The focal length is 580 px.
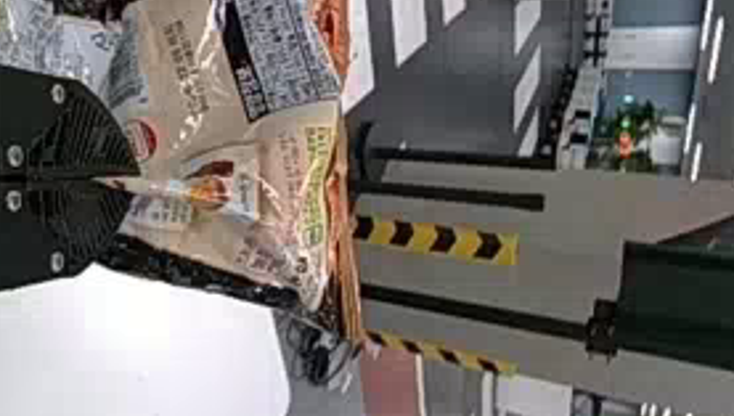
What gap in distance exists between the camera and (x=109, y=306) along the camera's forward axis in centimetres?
49.5

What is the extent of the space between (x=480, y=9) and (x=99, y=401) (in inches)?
192.59

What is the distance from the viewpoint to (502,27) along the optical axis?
571.5cm

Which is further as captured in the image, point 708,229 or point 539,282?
point 539,282

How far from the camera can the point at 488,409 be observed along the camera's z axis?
7663 mm

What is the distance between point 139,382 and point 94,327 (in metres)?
0.09

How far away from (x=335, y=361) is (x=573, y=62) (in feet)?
39.89

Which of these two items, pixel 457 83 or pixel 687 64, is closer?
pixel 457 83

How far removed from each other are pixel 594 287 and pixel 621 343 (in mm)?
942

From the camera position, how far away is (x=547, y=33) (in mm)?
8963

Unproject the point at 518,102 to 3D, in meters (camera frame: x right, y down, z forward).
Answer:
(1.791, -1.286, 7.062)

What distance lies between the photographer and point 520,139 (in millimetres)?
7477

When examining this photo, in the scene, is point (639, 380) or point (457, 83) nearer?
point (639, 380)

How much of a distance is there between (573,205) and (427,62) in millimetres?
1428

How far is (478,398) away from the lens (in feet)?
22.32

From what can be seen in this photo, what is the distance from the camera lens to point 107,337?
49.8cm

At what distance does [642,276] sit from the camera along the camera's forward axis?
1.57 meters

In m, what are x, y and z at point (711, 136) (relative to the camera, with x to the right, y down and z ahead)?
(5.904, -1.260, 10.469)

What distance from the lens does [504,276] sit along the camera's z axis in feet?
8.46

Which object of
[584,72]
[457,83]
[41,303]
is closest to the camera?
[41,303]

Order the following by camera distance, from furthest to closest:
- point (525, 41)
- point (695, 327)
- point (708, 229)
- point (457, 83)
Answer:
point (525, 41)
point (457, 83)
point (708, 229)
point (695, 327)

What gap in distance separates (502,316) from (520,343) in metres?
1.10

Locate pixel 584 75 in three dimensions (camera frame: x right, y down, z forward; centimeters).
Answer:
(468.8, -291.3, 1289.2)
